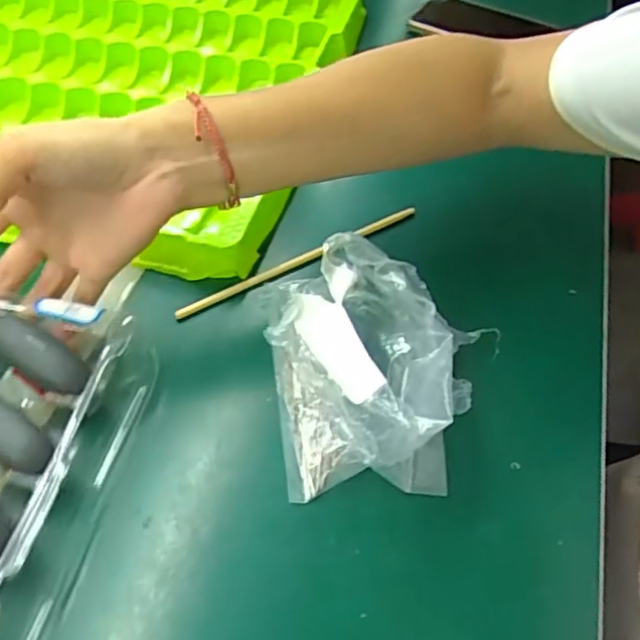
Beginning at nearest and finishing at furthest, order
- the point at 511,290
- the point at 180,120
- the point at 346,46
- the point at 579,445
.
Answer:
the point at 180,120
the point at 579,445
the point at 511,290
the point at 346,46

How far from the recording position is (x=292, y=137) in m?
0.35

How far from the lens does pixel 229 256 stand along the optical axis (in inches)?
16.41

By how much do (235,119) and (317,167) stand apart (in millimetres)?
53

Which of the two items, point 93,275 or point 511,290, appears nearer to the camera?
point 93,275

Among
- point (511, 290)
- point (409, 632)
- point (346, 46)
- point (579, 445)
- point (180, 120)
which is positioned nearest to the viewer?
point (409, 632)

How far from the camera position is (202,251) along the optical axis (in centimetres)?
41.1

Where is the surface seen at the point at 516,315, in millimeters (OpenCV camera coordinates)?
(134, -3, 439)

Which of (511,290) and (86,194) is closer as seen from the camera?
(86,194)

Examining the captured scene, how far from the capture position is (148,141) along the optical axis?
0.32 m

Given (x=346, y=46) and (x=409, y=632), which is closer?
(x=409, y=632)

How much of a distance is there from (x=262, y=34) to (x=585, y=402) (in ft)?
1.48

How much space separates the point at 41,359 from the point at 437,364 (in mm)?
210

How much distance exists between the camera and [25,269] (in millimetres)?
371

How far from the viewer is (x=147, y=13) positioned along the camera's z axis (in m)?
0.62

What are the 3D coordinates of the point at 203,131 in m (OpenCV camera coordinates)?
(-0.060, -0.098, 0.335)

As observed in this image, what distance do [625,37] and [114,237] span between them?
0.28 meters

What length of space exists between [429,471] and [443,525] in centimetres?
2.8

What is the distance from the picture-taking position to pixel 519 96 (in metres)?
0.37

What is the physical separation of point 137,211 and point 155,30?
0.38 meters

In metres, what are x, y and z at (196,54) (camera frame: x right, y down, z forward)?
(-0.109, -0.234, 0.569)

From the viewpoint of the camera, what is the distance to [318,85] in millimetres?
360

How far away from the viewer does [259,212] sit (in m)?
0.42
